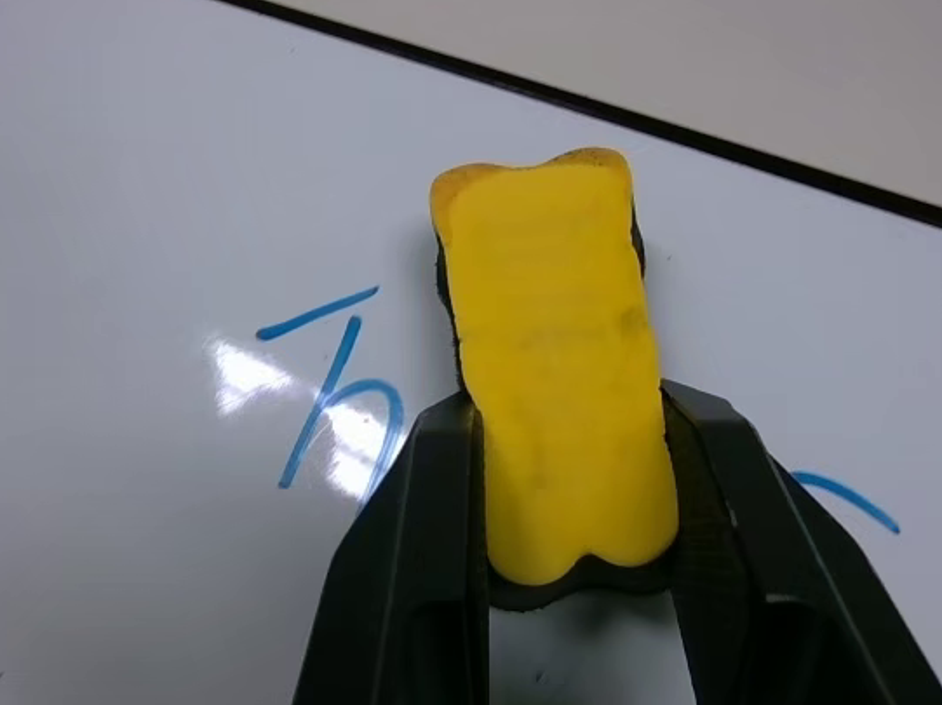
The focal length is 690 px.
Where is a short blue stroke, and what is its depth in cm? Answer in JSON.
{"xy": [848, 496], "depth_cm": 10.6}
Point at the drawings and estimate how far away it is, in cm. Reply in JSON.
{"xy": [326, 392], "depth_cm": 12.2}
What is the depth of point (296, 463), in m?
0.117
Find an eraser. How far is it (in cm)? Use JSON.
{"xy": [552, 392], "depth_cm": 9.4}
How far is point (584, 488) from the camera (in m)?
0.089
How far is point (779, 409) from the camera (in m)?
0.112
